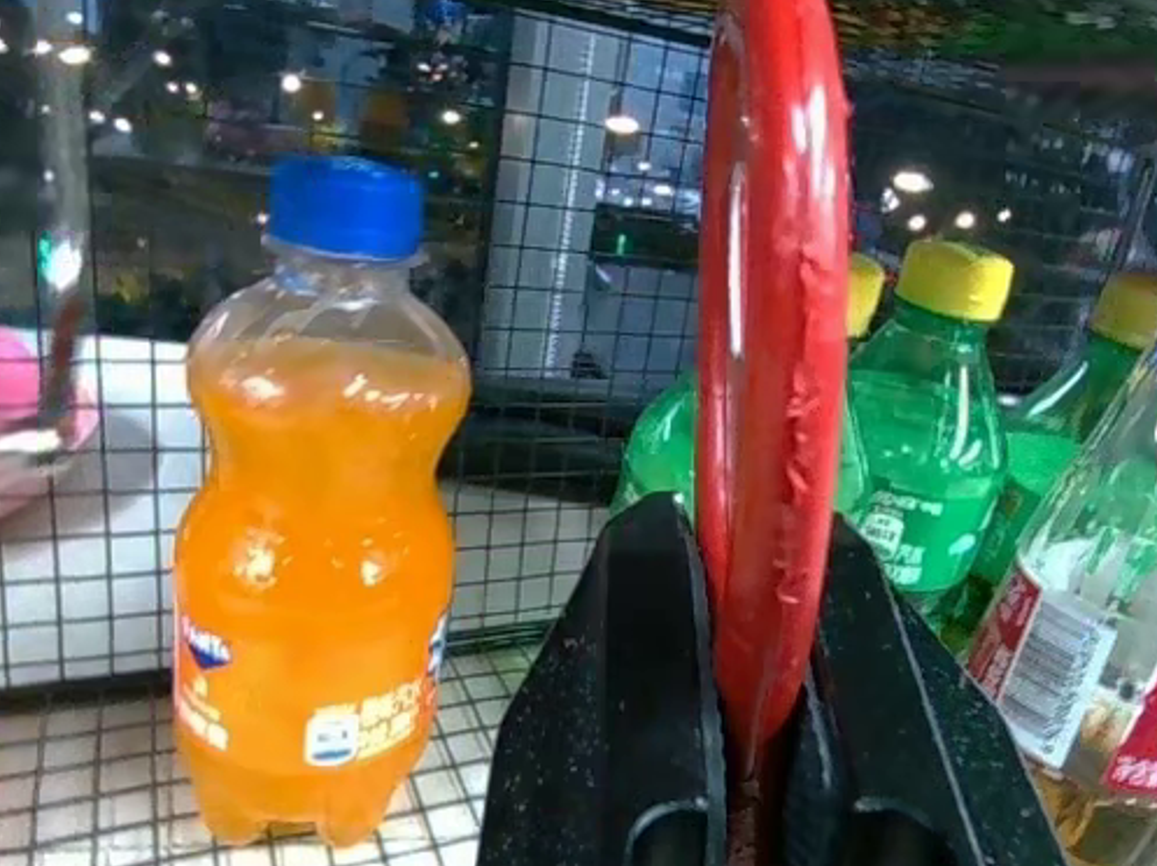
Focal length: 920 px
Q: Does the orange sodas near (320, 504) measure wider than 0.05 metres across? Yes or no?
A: Yes.
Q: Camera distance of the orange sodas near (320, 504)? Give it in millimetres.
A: Somewhere near 207 millimetres.
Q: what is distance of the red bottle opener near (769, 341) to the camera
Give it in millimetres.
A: I'd say 57 millimetres.
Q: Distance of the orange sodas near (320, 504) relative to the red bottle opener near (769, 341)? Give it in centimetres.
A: Roughly 17 centimetres in a straight line.
